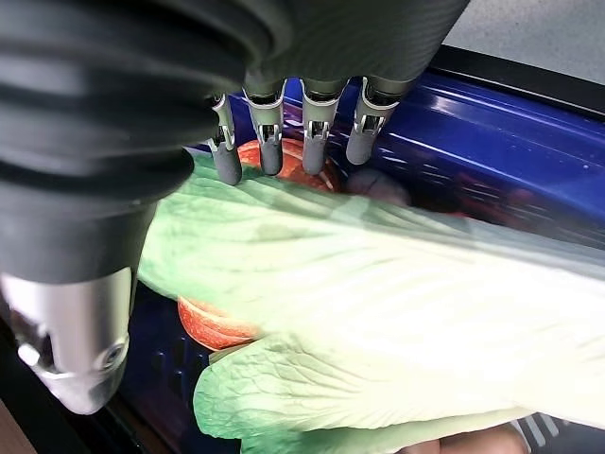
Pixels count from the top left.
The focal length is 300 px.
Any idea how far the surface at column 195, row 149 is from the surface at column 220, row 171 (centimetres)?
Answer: Straight line: 4.2 centimetres.
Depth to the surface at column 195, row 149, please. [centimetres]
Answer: The camera is 16.7 centimetres from the surface at column 195, row 149.
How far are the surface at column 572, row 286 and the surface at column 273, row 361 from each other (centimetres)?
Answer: They're about 14.1 centimetres apart.
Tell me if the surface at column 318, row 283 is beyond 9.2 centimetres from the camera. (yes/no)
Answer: yes
